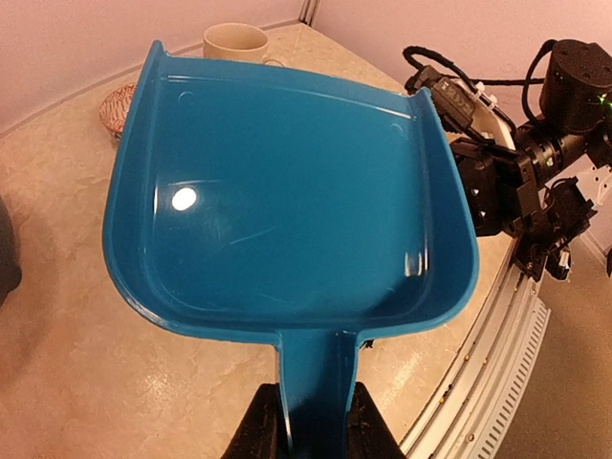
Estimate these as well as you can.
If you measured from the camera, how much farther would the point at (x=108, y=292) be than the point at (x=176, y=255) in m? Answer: 0.224 meters
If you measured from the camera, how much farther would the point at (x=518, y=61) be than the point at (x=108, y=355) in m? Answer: 0.261 meters
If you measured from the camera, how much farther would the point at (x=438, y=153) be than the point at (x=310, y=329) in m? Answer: 0.046 meters
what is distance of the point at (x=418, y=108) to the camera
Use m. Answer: 0.143 meters
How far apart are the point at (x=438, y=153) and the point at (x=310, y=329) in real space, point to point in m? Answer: 0.090 meters
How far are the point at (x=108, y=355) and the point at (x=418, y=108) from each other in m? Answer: 0.346 meters
